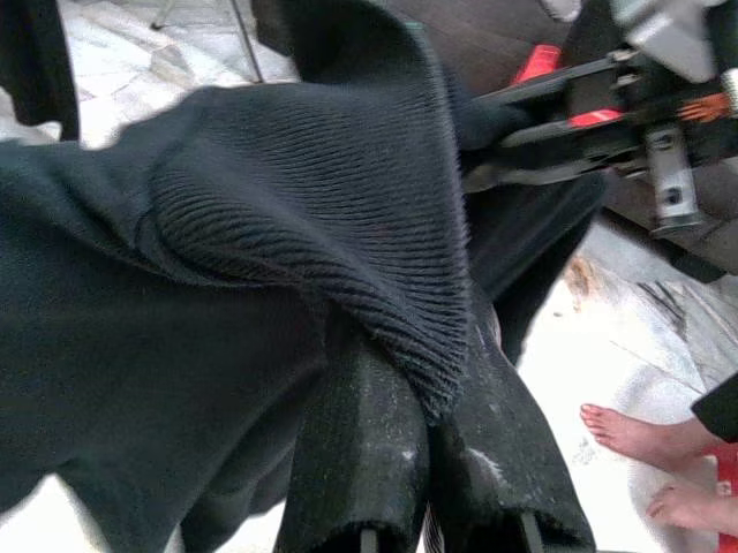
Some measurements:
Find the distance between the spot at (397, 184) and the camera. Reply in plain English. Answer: That's 8.2 cm.
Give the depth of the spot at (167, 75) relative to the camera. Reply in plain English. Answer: Close to 120.5 cm.
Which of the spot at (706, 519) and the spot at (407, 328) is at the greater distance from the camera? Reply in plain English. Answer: The spot at (706, 519) is more distant.
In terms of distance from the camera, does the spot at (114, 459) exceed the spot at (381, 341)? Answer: Yes.
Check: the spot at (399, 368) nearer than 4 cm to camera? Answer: No.
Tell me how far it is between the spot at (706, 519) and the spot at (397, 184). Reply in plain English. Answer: Roughly 105.9 cm in a straight line.
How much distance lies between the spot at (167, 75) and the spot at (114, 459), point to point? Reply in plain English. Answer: Straight line: 126.1 cm.
